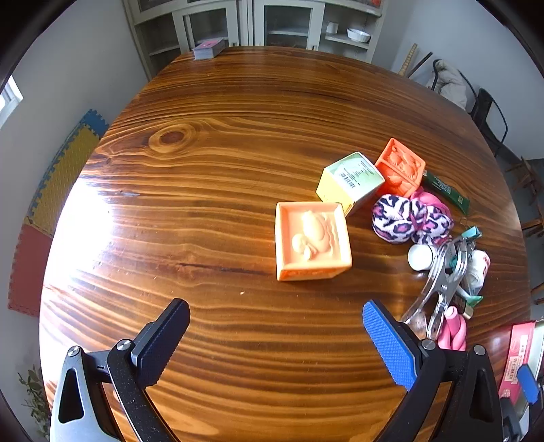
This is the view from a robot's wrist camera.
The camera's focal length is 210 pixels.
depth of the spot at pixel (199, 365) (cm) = 16.3
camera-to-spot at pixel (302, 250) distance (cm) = 15.0
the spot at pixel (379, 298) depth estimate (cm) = 18.9
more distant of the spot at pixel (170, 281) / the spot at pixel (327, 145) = spot at pixel (327, 145)
